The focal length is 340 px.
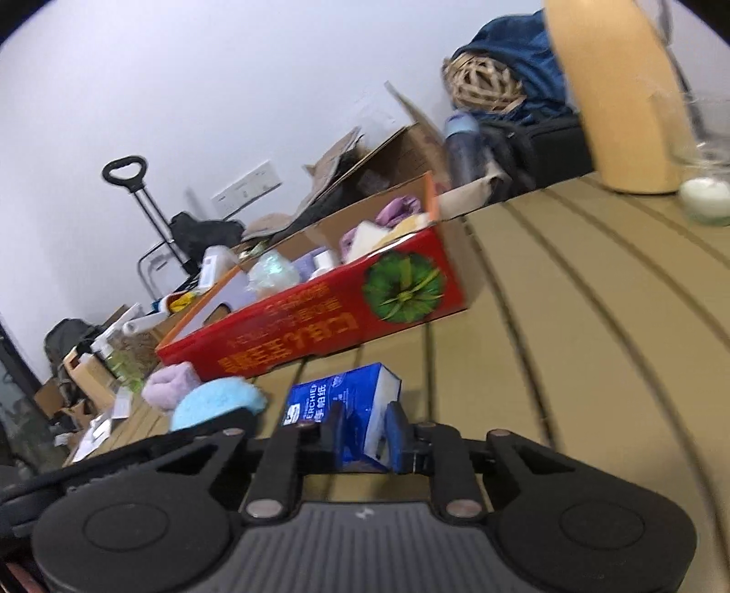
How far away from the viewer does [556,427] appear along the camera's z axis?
13.3 cm

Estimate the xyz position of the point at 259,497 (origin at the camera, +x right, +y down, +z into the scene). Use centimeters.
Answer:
(-2.1, 3.4, 6.0)

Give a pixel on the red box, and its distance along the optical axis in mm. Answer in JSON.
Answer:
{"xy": [319, 319], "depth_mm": 263}

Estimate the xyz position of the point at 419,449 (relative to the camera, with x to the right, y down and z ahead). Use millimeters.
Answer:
(15, 34, 92)

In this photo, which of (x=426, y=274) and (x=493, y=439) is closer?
(x=493, y=439)

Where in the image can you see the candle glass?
(704,200)

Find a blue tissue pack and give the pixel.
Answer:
(342, 413)

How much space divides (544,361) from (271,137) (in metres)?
1.019

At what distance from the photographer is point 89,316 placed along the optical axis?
4.461ft

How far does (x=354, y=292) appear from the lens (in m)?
0.243

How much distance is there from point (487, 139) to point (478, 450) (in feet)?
1.678

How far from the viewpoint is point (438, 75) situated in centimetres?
73.1

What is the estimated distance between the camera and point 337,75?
76.3 cm

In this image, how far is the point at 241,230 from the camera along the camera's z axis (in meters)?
0.896

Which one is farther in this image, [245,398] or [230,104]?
[230,104]

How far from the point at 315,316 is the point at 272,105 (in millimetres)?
907

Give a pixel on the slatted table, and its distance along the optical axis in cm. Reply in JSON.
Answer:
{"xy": [570, 329], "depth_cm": 17.5}

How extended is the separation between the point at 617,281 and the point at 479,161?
0.393 metres

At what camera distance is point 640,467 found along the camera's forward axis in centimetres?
9.4

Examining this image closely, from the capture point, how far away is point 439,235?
0.697 feet

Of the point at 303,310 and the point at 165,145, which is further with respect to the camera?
the point at 165,145
